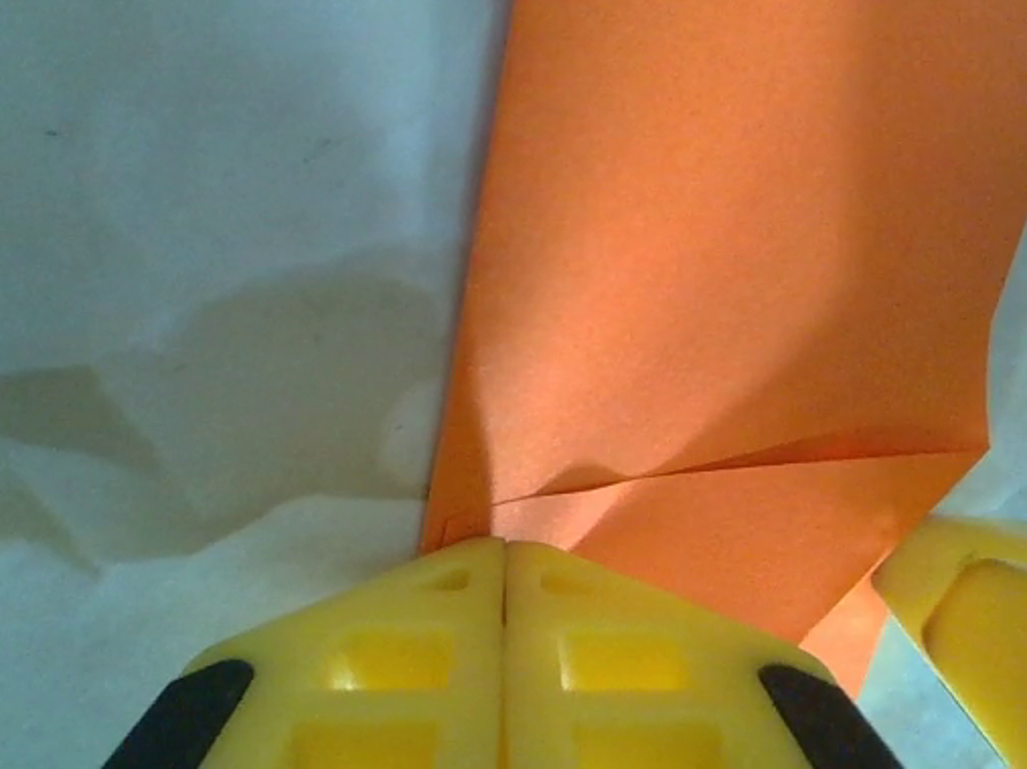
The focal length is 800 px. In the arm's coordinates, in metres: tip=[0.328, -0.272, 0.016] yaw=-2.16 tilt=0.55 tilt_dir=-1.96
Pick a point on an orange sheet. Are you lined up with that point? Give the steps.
Orange sheet: at (803, 19)
Where the gripper would land: (501, 575)
Error right in the image ≈ 0.038 m
Error up in the image ≈ 0.062 m
Image right, in the arm's axes = (cos(yaw), sin(yaw)) = (cos(-2.16), sin(-2.16)) = (-0.556, -0.831)
Image up, in the arm's axes = (-sin(yaw), cos(yaw)) = (0.831, -0.556)
Move = error right * image right + error up * image up = 0.038 * (-0.556, -0.831) + 0.062 * (0.831, -0.556) = (0.030, -0.066) m
Goal = tip + move = (0.328, -0.272) + (0.030, -0.066) = (0.358, -0.338) m
Distance to move = sqrt(0.030^2 + (-0.066)^2) = 0.072 m
Lined up (within 0.02 m)? 0.072 >= 0.02, so no
